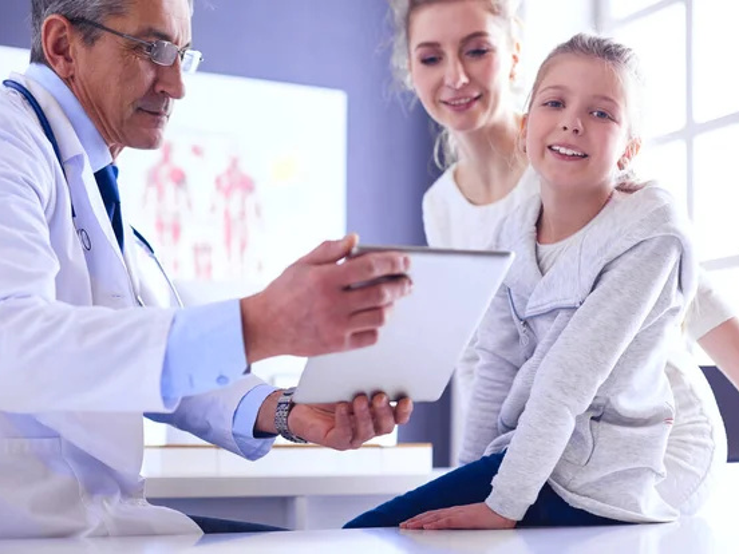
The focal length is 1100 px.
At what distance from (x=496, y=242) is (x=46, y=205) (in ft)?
2.47

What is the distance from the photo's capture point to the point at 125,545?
115cm

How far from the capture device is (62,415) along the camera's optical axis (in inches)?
51.1

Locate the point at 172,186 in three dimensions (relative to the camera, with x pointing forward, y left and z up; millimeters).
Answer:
(3846, 687, 315)

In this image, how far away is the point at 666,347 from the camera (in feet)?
4.91

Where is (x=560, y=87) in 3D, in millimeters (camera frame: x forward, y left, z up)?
(1614, -280, 278)

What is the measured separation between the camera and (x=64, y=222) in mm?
1351

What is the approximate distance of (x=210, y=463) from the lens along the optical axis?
2312 millimetres

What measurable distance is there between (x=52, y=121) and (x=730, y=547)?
97 centimetres

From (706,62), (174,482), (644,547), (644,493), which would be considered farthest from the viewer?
(706,62)

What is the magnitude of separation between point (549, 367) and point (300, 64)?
291cm

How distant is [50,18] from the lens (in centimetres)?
154

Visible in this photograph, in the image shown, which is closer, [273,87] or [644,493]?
[644,493]

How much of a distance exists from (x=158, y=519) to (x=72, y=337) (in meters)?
0.36

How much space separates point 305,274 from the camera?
1.01 m

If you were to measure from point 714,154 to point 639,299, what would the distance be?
213 cm

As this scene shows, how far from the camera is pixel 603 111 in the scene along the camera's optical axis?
160 cm

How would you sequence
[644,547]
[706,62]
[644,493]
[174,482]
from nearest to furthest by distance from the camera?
[644,547]
[644,493]
[174,482]
[706,62]

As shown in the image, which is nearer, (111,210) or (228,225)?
(111,210)

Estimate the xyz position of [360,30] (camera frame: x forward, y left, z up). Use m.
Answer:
(4.23, 0.03, 0.95)

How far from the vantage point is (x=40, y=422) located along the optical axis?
1309 millimetres

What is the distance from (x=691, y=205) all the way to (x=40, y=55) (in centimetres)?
233

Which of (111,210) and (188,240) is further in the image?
(188,240)
